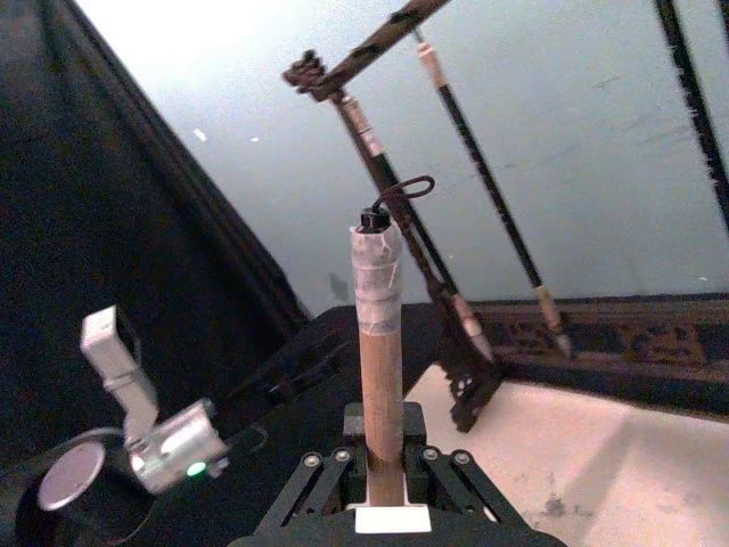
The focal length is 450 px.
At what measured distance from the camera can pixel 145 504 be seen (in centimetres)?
41.2

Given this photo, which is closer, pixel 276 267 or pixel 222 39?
pixel 222 39

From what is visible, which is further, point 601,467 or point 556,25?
point 556,25

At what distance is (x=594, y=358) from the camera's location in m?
0.341

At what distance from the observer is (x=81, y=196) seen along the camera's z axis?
893 millimetres

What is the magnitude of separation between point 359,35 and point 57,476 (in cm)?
53.9

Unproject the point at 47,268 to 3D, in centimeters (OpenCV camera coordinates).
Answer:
(-60.1, -1.1, 84.9)

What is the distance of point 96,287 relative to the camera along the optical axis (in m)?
0.889

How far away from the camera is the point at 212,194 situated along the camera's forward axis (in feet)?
3.298

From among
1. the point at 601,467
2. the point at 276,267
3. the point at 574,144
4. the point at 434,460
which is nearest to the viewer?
the point at 434,460

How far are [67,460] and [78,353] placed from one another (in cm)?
54.4

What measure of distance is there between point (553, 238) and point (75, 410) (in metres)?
0.890

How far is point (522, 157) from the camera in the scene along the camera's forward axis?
475 mm

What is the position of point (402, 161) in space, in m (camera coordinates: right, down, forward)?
(0.054, -0.149, 0.594)

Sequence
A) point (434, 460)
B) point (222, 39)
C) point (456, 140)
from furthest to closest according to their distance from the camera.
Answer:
point (222, 39)
point (456, 140)
point (434, 460)

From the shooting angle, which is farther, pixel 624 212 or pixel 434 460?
pixel 624 212

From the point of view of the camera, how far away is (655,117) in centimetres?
36.9

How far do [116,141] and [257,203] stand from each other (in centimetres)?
32.8

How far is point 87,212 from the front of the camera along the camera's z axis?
0.896m

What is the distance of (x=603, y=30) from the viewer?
35.7cm

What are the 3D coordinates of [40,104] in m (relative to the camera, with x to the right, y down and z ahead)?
(-0.633, -0.334, 0.874)

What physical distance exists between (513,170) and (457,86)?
0.109 m

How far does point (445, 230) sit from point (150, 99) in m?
0.745
